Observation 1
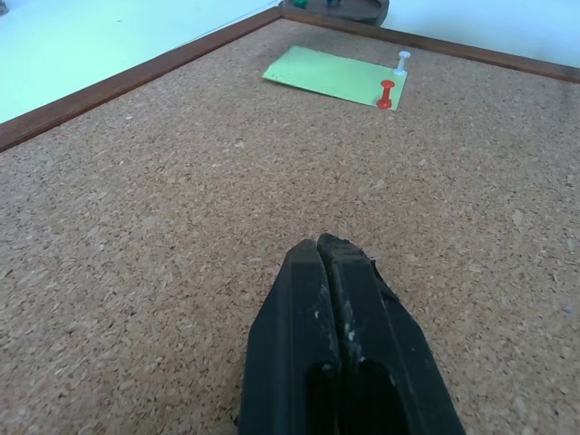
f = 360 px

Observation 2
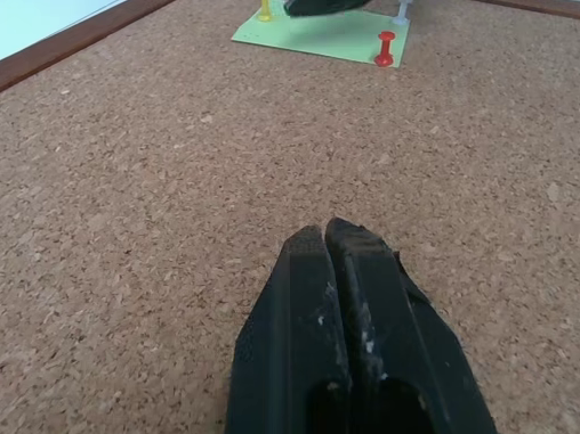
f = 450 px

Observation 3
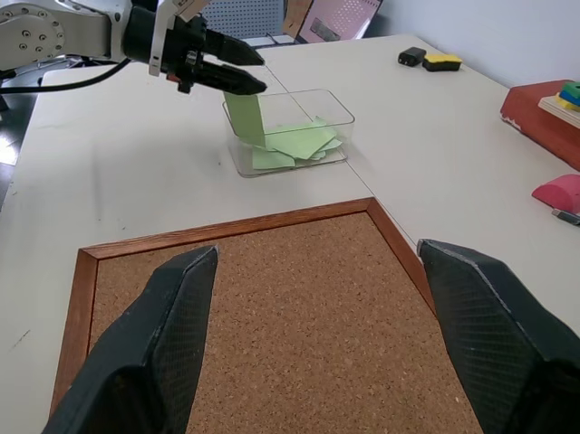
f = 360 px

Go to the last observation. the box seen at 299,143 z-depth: 456 millimetres.
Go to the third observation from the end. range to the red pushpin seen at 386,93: 178 millimetres.
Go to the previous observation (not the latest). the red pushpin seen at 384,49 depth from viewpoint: 176 millimetres.
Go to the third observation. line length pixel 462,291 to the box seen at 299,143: 394 millimetres.
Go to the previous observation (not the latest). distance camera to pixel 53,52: 182 millimetres.
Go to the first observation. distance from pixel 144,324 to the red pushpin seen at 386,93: 152 millimetres.
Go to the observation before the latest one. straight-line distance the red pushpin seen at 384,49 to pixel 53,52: 137 millimetres.
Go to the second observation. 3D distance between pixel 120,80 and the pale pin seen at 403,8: 135 millimetres.
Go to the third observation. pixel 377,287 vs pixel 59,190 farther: Pixel 59,190.
